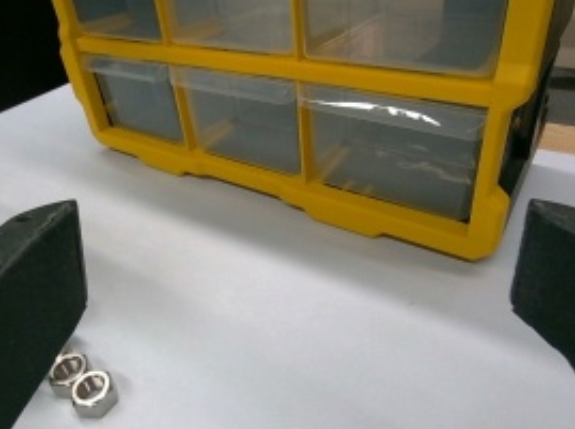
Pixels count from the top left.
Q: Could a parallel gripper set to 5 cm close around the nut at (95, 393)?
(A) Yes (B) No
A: A
